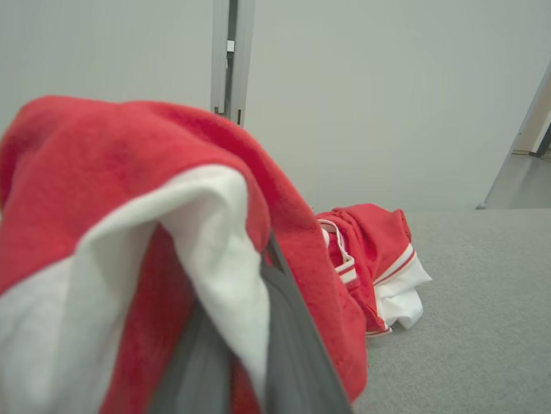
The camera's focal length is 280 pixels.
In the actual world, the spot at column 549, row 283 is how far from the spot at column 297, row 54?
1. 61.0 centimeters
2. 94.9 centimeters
1
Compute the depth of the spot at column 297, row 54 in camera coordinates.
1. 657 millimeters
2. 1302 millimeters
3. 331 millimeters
1
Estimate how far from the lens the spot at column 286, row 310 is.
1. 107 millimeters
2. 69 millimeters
2
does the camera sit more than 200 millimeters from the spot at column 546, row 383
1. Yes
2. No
1
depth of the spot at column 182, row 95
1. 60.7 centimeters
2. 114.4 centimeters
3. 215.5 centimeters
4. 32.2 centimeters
1
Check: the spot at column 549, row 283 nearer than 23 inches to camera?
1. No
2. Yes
2
